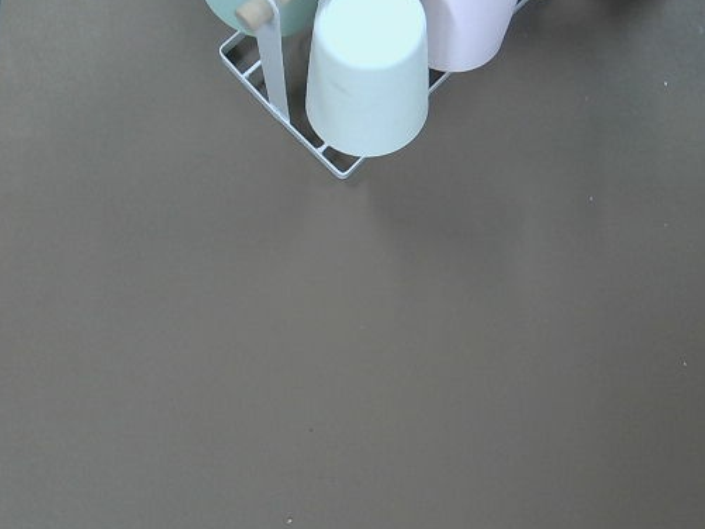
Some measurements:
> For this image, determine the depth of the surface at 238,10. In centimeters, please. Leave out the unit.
30.9
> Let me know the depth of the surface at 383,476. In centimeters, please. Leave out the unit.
46.3
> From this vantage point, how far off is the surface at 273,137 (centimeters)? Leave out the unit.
48.0
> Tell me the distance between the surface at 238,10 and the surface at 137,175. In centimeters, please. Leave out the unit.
19.9
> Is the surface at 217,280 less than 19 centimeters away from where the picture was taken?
no
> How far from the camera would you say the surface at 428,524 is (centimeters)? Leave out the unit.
46.2
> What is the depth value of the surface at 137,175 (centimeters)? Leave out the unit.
47.1
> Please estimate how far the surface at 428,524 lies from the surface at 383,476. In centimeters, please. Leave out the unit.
4.5
